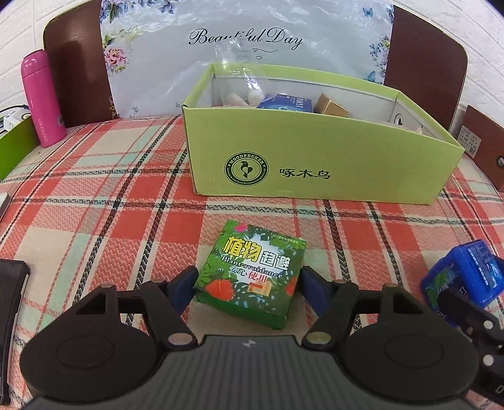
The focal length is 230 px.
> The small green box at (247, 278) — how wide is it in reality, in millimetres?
About 56mm.
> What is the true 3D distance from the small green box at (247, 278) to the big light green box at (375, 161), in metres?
That's roughly 0.15m.
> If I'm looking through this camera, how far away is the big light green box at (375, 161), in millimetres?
Its depth is about 182mm.
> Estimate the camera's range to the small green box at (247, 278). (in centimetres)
Its depth is about 13cm.
